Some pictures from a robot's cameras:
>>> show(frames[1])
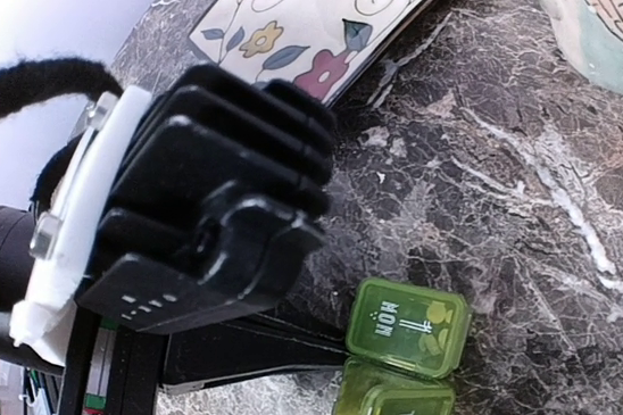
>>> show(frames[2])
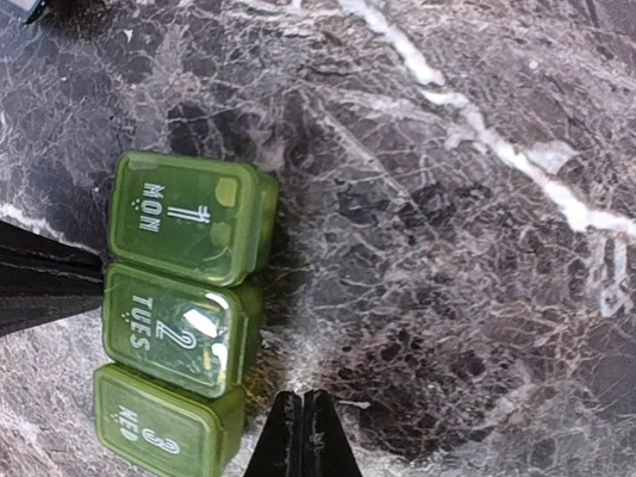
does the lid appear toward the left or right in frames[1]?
right

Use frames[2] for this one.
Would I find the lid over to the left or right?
left

